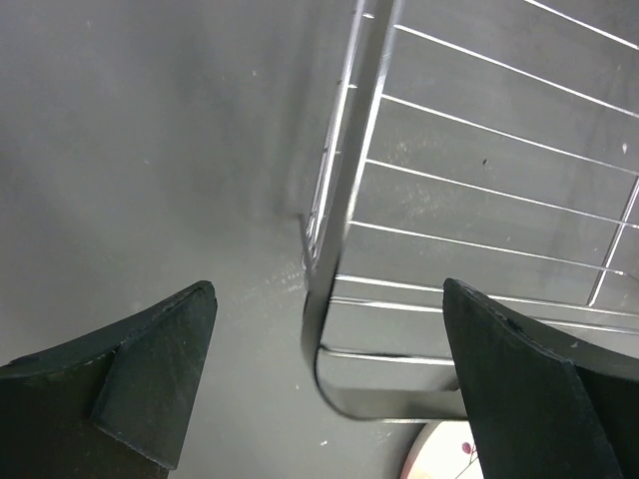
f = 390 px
1. Can you tell me which is farther away, the dark counter at <150, 150> or the dish rack at <344, 200>?
The dish rack is further away.
2. Work out how far the pink-and-cream plate at <439, 461> is from the camera's viewpoint. A rough figure will do.
The camera is 28 cm from the pink-and-cream plate at <439, 461>.
3. How far from the camera would you say the spot at <558, 340> is? A rough figure will do.
9 cm from the camera.
4. Depth reading at the spot at <554, 135>? A rough figure will do.
Its depth is about 23 cm.
5. What's the distance to the spot at <155, 320> from the camera position? A rough figure will do.
It's 10 cm away.
6. How far is the spot at <186, 219> from where the picture was taken? A rough figure will do.
Somewhere near 19 cm.
7. Length of the straight line joining the dish rack at <344, 200> and the pink-and-cream plate at <439, 461>? A rough figure will do.
Close to 20 cm.
